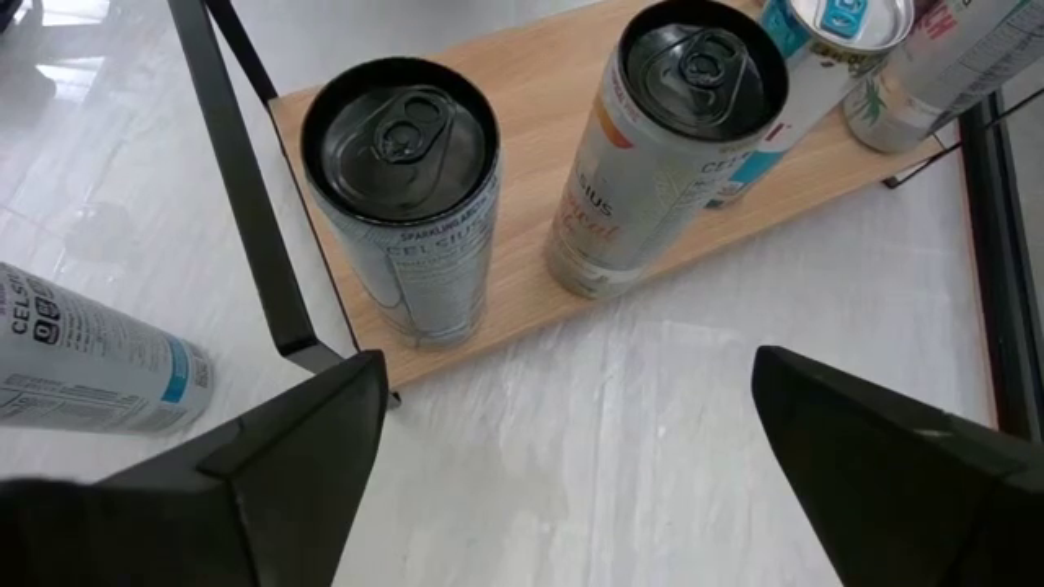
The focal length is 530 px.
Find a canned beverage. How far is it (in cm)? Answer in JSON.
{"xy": [690, 97], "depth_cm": 16.1}
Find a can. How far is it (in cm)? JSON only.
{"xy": [100, 374], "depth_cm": 21.4}
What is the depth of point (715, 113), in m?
0.16
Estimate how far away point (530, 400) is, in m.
0.33
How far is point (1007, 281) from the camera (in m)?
0.37
